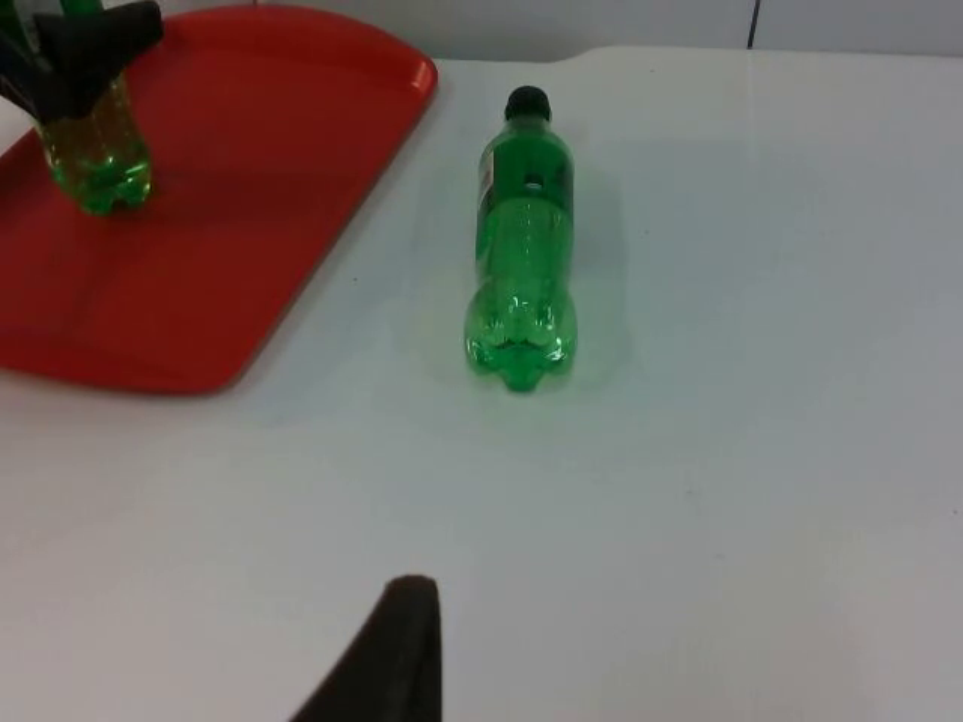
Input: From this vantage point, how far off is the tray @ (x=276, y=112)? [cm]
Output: 69.0 cm
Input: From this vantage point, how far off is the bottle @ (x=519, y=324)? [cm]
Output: 47.5 cm
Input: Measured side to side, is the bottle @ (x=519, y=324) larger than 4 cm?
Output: yep
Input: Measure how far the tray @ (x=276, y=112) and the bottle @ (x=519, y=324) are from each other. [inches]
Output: 12.8 in
